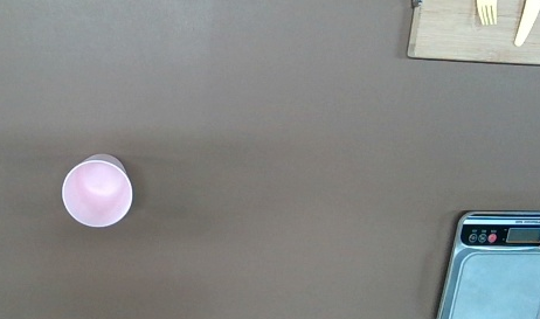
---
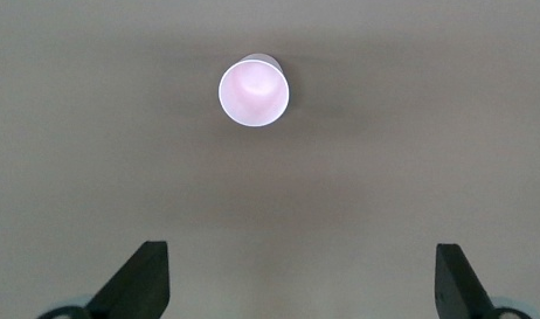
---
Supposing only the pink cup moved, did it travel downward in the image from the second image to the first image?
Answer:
yes
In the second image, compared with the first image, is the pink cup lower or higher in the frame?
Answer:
higher
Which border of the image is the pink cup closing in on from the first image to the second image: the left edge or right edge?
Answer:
right edge
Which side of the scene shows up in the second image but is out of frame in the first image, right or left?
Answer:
left
